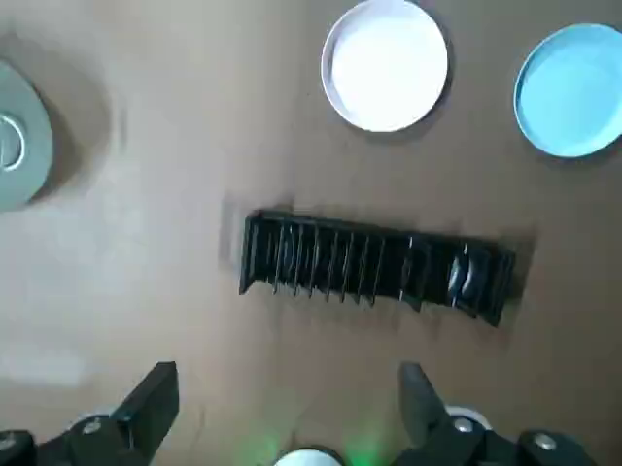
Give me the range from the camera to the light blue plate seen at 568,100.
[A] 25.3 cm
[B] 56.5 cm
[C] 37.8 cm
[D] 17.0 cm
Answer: B
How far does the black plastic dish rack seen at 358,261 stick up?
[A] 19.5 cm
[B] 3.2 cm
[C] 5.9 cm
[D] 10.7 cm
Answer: C
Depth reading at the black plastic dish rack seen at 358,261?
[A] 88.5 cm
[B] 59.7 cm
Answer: B
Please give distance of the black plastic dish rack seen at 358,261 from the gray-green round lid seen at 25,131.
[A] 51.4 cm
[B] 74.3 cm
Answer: A
